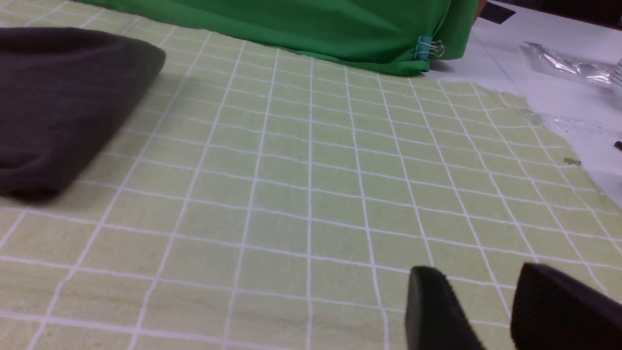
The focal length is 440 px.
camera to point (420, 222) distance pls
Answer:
roughly 37.2 centimetres
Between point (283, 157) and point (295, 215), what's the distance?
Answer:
roughly 7.9 centimetres
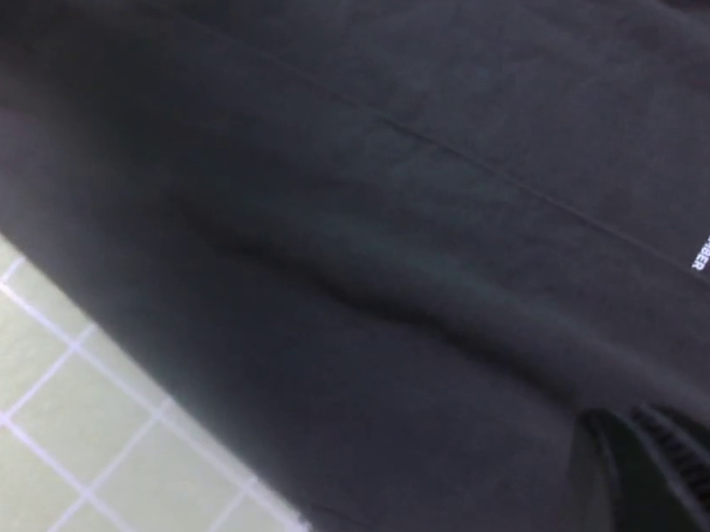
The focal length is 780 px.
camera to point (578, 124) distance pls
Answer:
roughly 35.7 centimetres
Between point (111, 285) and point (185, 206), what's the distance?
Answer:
roughly 4.9 centimetres
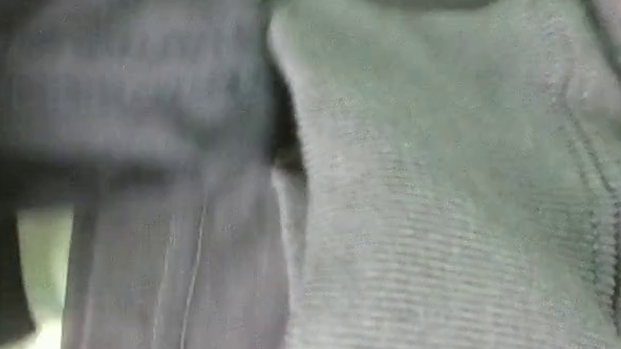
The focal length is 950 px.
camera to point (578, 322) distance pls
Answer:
roughly 12.4 centimetres
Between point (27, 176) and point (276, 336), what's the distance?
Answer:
roughly 6.0 centimetres
